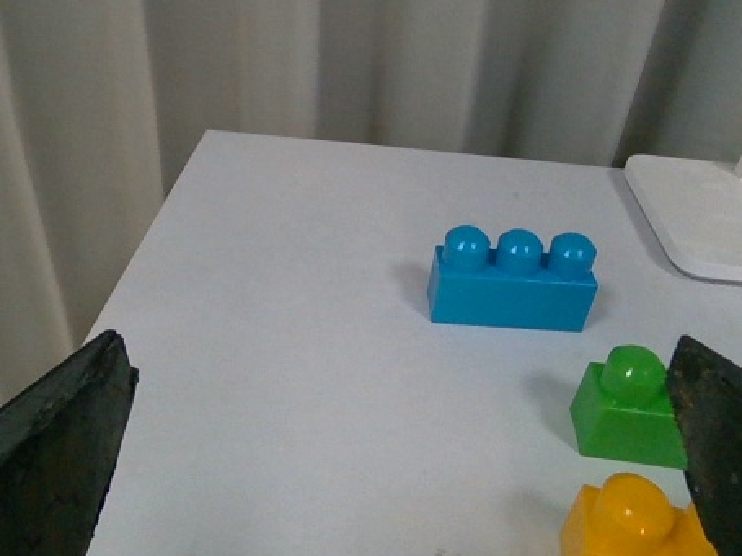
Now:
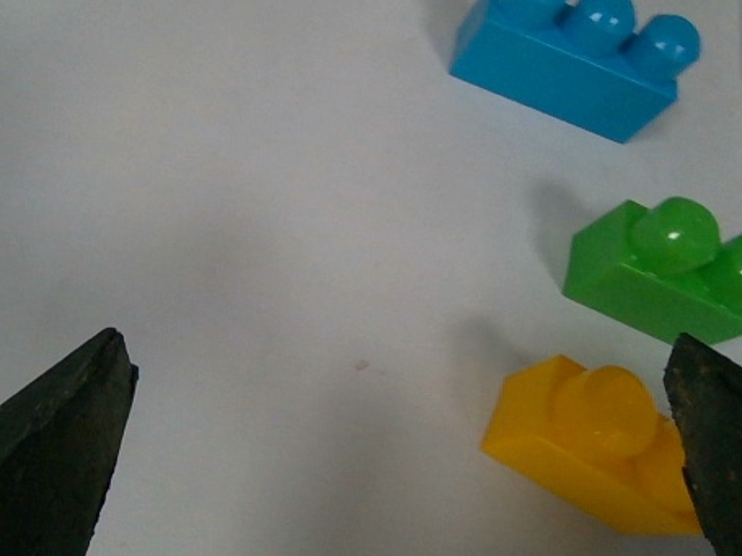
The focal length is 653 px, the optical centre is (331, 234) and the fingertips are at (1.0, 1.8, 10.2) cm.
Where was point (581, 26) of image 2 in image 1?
[507, 260]
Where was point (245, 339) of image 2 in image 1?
out of view
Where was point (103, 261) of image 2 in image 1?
[218, 526]
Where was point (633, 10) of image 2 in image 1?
[537, 238]
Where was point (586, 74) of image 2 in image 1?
[526, 289]
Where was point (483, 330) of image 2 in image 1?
[528, 499]
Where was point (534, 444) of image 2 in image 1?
out of view
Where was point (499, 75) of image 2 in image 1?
[467, 311]
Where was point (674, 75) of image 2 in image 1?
[587, 270]
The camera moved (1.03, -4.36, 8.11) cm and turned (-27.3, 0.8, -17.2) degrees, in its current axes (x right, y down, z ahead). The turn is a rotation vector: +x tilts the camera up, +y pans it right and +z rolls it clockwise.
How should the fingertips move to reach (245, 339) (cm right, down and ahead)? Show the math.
Match in image 1: out of view, so can't triangulate
Depth by eye ≈ 22.4 cm
Right of the camera = (x − centre x) × depth ÷ focal length = (245 − 331) × 22.4 ÷ 653 = -3.0 cm
Down from the camera = (y − centre y) × depth ÷ focal length = (339 − 234) × 22.4 ÷ 653 = 3.6 cm
From the fingertips = (right, down, depth) − fingertips = (-3.0, 3.6, 22.4) − (1.0, 1.8, 10.2) = (-4.0, 1.8, 12.2) cm
Between the fingers? no
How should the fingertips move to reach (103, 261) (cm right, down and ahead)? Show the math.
Match in image 1: (218, 526)
Lens distortion: small
Without the rotation = (218, 526) rotated by (27.3, -0.8, 17.2) degrees = (187, 159)
Parallax in y = 159 − 261 = -102 px
Pixels from centre = 159 − 234 = -75 px
Depth = (focal length × move down − pixels from centre × move ahead) ÷ parallax = (653 × (-4.36) − (-75) × 8.11) ÷ (-102) = (-2847.08 − (-608.25)) ÷ (-102) = -2238.83 ÷ (-102) = 21.9 cm
Right of the camera = (x − centre x) × depth ÷ focal length = (103 − 331) × 21.9 ÷ 653 = -7.6 cm
Down from the camera = (y − centre y) × depth ÷ focal length = (261 − 234) × 21.9 ÷ 653 = 0.9 cm
From the fingertips = (right, down, depth) − fingertips = (-7.6, 0.9, 21.9) − (1.0, 1.8, 10.2) = (-8.6, -0.9, 11.7) cm
Between the fingers? no
